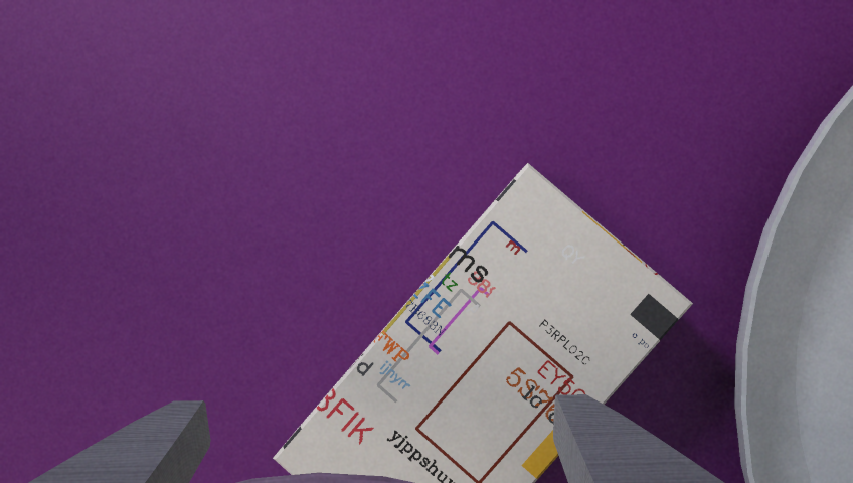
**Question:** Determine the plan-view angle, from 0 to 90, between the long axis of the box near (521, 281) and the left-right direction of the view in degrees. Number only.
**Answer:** 49

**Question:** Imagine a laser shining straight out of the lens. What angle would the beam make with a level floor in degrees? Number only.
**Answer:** 87

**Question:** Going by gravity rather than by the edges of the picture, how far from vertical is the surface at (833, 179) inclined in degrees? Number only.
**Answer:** 72

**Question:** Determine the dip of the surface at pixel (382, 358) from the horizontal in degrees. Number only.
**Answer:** 0

